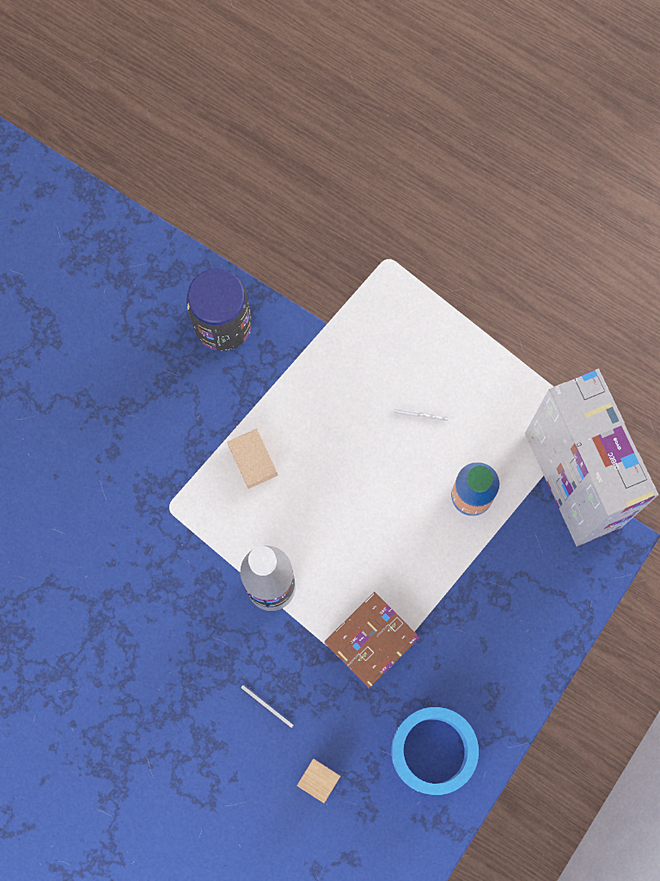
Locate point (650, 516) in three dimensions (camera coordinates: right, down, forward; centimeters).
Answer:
(54.6, 12.9, 248.5)

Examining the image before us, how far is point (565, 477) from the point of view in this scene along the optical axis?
1733mm

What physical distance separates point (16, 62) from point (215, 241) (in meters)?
0.509

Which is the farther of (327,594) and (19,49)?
(19,49)

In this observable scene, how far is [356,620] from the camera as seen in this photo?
5.820 feet

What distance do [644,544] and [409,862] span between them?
19.07 inches

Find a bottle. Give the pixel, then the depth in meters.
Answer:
(268, 577), 1.621 meters

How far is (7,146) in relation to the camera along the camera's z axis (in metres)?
1.945

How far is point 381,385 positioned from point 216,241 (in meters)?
0.830

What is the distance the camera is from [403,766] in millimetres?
1714

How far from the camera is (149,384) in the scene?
1.870 meters

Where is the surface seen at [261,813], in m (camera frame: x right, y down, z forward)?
(-0.082, 0.447, 1.750)

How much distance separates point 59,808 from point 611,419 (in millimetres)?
799

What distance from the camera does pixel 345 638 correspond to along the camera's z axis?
1.769 m

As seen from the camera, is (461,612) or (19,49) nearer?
(461,612)

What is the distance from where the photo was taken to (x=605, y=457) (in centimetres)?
162.1

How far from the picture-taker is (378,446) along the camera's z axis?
6.069ft

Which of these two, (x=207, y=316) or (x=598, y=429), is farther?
(x=207, y=316)
